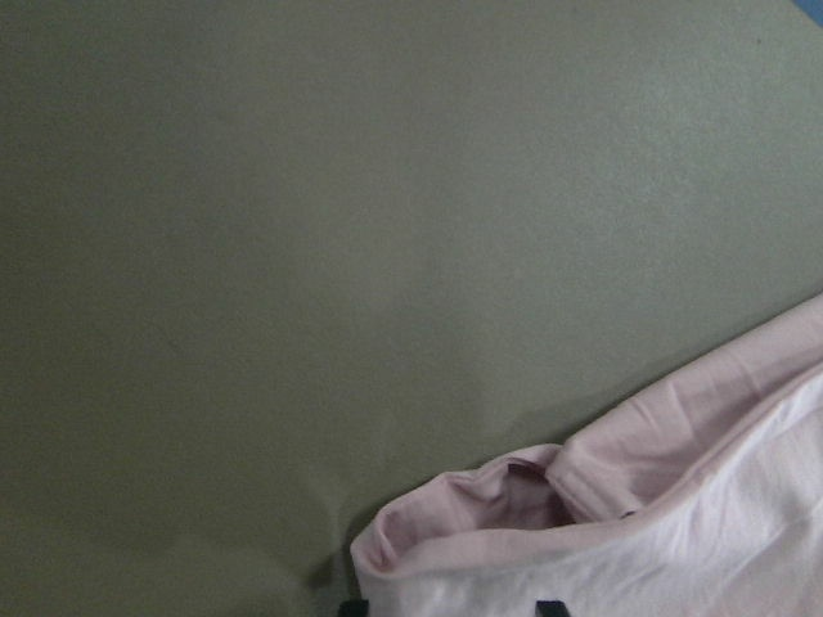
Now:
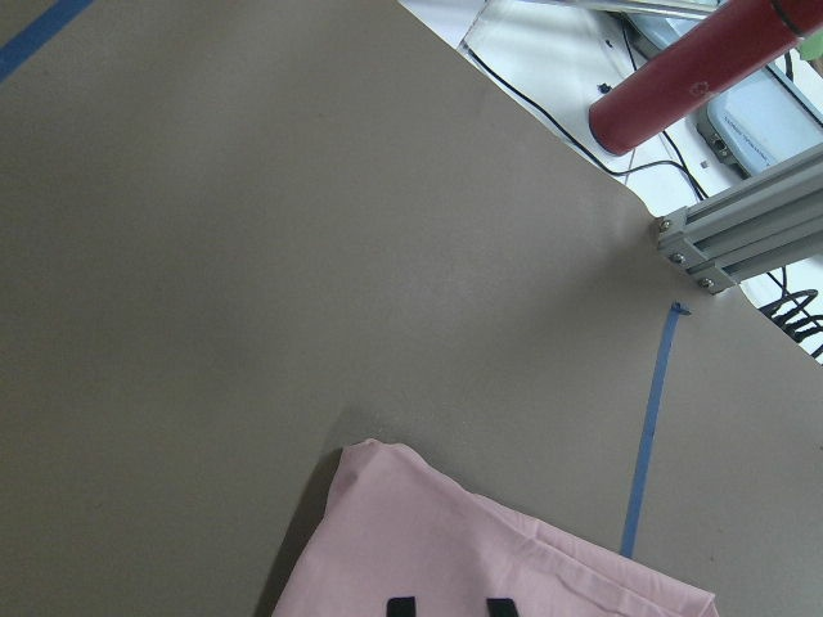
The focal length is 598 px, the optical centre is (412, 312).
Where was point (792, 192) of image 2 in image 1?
out of view
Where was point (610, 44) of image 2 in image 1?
out of view
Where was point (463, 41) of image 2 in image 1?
out of view
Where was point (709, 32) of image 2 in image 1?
out of view
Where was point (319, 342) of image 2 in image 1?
out of view
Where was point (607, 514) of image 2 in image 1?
out of view
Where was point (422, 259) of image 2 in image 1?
out of view
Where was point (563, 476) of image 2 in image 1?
out of view
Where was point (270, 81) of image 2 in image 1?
out of view
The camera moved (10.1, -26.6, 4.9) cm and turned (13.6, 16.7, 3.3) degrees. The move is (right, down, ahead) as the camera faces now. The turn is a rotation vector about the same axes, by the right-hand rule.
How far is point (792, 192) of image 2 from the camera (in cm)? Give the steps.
Match in image 1: out of view, so can't triangulate
Depth ≈ 36.1 cm
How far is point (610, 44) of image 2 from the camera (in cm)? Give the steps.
Match in image 1: out of view, so can't triangulate
Depth ≈ 69.0 cm
